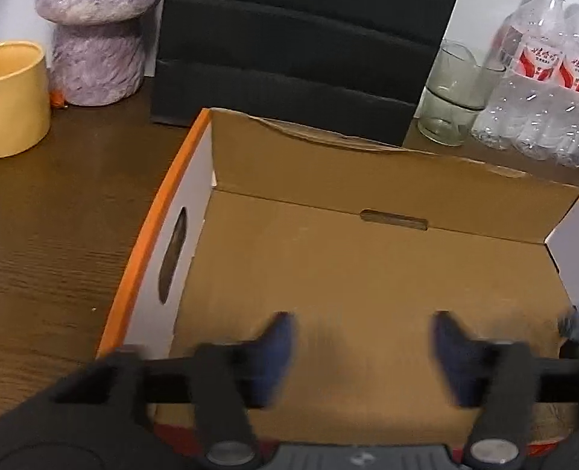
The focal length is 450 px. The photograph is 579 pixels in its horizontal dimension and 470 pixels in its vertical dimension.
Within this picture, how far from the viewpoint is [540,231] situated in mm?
371

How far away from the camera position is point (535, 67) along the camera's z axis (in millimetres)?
435

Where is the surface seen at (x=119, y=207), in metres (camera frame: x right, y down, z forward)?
(-0.132, -0.020, 0.331)

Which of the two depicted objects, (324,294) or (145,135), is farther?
(145,135)

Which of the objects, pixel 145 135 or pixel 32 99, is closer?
pixel 32 99

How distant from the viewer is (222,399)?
0.262 feet

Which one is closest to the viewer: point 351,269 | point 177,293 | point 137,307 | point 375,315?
point 137,307

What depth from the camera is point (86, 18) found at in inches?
13.75

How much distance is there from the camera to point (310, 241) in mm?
337

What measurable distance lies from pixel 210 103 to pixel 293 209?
5.60 inches

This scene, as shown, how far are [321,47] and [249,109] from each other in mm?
90

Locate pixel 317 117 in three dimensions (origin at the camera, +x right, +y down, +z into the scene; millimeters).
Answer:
(26, -113, 426)

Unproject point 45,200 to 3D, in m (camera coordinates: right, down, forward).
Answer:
(-0.196, -0.024, 0.321)

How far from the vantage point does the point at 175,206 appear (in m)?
0.252

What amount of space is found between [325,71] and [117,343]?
31.3cm

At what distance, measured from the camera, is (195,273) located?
295 mm

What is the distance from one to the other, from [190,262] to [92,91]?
24.0 centimetres

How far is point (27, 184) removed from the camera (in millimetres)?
330

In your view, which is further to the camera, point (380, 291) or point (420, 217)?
point (420, 217)

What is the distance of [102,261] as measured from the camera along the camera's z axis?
0.952 feet

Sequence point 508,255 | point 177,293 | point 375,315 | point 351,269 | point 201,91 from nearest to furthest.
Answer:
point 177,293 < point 375,315 < point 351,269 < point 508,255 < point 201,91

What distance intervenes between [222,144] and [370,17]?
0.567 feet

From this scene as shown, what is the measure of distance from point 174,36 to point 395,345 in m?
0.319
